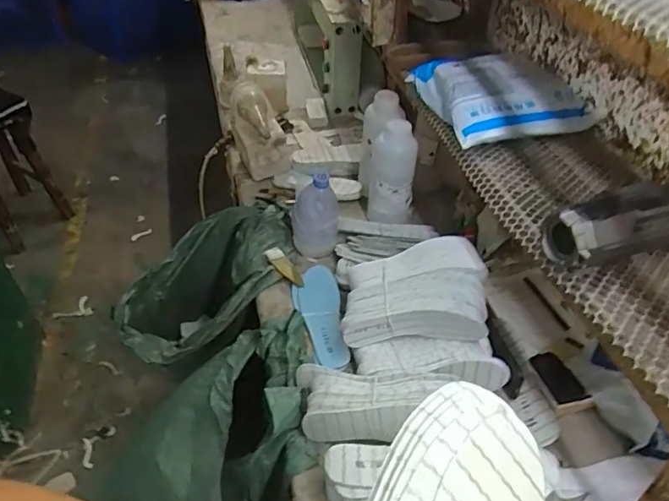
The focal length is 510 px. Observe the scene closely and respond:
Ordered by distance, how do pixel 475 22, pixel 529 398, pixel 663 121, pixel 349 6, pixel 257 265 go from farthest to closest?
pixel 349 6 → pixel 475 22 → pixel 257 265 → pixel 529 398 → pixel 663 121

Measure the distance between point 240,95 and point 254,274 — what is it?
0.434 m

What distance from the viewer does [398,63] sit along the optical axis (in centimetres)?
109.5

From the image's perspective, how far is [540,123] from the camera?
0.856 m

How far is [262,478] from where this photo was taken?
2.664 feet

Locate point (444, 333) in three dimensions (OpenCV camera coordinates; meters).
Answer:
(0.182, 0.138, 0.844)

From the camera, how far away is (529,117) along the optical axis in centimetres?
84.7

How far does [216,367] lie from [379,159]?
1.821 feet

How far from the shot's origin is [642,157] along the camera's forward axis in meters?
0.792

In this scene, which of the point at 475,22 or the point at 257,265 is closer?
the point at 257,265

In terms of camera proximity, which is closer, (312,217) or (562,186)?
(562,186)

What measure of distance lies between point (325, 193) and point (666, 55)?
24.54 inches

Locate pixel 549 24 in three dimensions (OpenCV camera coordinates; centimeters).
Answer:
(41.0, -43.2, 96.9)

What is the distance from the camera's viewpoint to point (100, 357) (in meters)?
1.683

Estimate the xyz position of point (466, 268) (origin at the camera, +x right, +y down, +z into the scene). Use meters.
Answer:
(0.224, 0.030, 0.862)

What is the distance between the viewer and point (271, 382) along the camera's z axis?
33.28 inches

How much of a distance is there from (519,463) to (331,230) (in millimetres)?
695

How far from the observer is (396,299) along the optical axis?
33.33 inches

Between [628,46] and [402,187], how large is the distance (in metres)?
0.603

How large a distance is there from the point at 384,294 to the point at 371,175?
0.396 m

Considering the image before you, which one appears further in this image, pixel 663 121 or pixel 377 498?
pixel 663 121

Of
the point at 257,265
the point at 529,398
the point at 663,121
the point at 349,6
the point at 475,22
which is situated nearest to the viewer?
the point at 663,121

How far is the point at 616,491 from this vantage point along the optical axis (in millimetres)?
740
